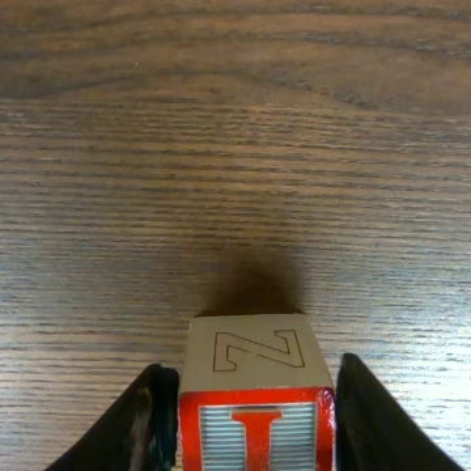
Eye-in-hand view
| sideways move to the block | 0.004 m to the right |
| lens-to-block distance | 0.080 m |
